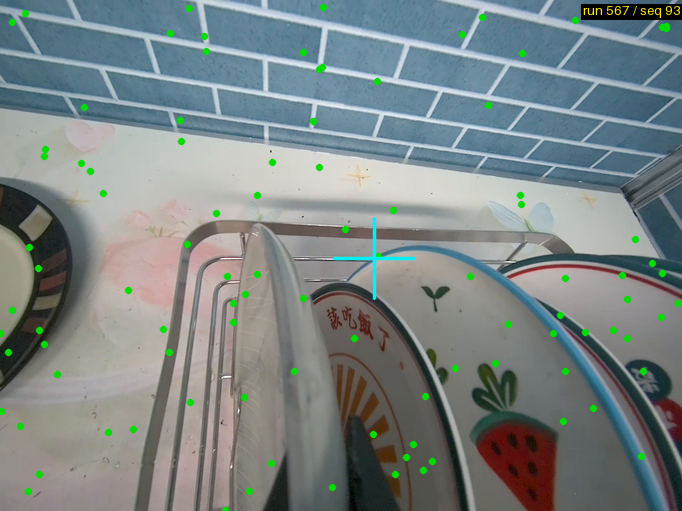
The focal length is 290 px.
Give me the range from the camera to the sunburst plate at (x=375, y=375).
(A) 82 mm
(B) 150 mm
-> B
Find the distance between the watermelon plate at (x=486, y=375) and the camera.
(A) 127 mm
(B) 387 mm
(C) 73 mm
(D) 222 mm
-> A
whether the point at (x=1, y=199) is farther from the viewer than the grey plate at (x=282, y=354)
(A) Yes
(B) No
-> A
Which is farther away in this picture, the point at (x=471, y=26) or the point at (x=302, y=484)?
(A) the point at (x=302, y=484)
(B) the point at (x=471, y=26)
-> B
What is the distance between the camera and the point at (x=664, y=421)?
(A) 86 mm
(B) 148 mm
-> B
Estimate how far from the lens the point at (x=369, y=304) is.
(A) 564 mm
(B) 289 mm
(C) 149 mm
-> C
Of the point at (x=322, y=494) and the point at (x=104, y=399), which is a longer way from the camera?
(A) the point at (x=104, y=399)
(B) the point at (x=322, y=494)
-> A
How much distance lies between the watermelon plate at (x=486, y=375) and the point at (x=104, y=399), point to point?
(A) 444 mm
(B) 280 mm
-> B
